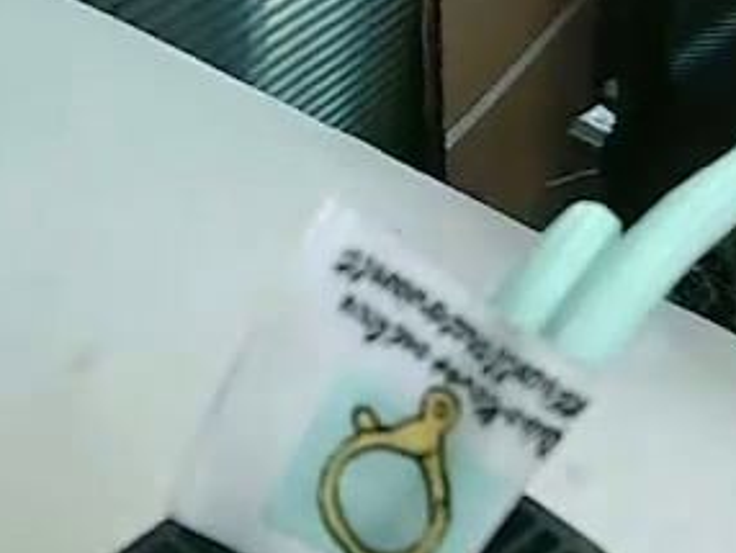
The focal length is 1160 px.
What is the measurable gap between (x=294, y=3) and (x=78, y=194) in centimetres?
69.7

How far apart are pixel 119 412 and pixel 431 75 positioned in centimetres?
85.7

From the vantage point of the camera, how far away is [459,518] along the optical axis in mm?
112

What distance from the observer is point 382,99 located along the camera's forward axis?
4.847 feet

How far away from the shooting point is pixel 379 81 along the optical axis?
145.7 centimetres

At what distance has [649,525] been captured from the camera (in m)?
0.478

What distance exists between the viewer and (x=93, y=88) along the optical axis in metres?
0.661

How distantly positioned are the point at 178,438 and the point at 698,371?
0.239 metres

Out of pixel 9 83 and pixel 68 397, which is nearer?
pixel 68 397

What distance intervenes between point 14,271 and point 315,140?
0.175 metres

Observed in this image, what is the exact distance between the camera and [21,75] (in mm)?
665

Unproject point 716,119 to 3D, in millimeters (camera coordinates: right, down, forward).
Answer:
(205, -92, 673)

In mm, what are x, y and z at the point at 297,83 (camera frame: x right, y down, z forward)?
(-80, -218, 1313)

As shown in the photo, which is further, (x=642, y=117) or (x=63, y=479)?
(x=642, y=117)

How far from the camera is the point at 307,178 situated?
0.617 m

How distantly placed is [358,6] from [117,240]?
32.74 inches

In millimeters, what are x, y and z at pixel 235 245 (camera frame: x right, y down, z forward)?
(-66, -15, 580)

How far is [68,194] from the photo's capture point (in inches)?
23.62

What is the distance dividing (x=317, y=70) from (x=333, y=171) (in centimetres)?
73.5

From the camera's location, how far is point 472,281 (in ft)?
1.871

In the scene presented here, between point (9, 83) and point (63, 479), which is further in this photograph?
point (9, 83)
